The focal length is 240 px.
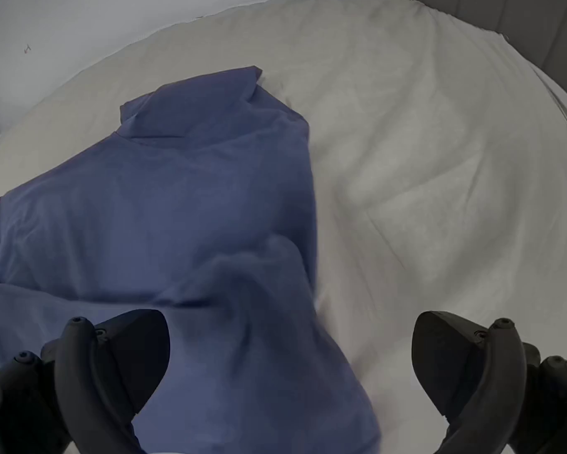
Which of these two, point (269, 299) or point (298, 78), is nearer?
point (269, 299)

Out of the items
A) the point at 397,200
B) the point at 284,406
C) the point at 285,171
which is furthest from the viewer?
the point at 285,171

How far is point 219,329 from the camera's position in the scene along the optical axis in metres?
0.149

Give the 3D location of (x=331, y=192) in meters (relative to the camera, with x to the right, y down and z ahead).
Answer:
(0.037, -0.026, 0.180)

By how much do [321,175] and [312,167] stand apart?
0.011m

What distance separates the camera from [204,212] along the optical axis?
186 mm

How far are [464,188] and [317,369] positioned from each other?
19.1cm

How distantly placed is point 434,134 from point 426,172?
0.168 feet

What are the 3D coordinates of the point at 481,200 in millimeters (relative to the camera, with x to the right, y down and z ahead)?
(173, -18, 158)

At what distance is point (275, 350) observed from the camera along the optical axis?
0.535 feet

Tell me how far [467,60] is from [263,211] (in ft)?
1.329

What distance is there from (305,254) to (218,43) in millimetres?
424

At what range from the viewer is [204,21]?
47.1 centimetres

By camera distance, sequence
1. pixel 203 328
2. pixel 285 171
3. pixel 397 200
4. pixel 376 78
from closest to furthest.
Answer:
pixel 203 328
pixel 397 200
pixel 285 171
pixel 376 78

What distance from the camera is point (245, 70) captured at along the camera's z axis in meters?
0.214

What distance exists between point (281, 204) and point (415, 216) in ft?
0.344

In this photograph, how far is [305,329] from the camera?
0.140 metres

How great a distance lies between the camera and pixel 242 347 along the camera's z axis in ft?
0.536

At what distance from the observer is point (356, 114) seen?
209mm

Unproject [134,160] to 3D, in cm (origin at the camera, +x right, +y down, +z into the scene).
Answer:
(-16.2, -6.8, 21.6)

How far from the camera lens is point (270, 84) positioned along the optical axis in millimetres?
249

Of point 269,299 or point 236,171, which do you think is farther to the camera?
point 236,171

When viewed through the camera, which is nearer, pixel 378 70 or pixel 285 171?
pixel 285 171
